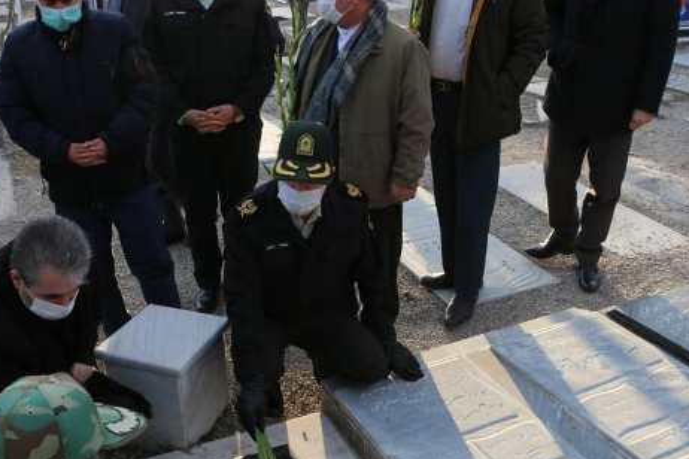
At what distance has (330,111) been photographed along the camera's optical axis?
315 cm

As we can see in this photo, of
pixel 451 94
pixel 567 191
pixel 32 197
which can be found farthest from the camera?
pixel 32 197

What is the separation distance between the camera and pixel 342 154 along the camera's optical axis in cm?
322

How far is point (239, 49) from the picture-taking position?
11.7 feet

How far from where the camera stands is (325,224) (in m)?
2.78

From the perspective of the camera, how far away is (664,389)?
2.93 m

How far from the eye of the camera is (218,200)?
4.22 meters

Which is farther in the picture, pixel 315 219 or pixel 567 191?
pixel 567 191

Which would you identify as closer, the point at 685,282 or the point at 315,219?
the point at 315,219

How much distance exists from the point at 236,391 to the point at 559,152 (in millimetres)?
2124

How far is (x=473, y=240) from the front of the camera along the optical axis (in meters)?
3.72

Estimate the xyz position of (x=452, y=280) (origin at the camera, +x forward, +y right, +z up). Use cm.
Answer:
(409, 58, -28)

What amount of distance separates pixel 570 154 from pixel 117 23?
2371mm

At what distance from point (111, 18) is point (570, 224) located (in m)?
2.69

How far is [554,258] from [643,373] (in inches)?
59.4

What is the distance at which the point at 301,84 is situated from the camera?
3291 millimetres

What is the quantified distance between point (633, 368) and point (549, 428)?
52 centimetres

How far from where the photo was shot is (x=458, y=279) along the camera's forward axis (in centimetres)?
381

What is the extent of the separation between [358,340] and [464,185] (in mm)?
1115

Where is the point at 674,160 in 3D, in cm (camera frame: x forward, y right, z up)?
(614, 262, 55)

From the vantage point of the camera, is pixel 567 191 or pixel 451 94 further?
pixel 567 191

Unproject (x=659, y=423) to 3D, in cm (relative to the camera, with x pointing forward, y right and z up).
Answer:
(275, 112, -69)

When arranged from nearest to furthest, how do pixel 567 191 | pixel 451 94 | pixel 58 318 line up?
1. pixel 58 318
2. pixel 451 94
3. pixel 567 191
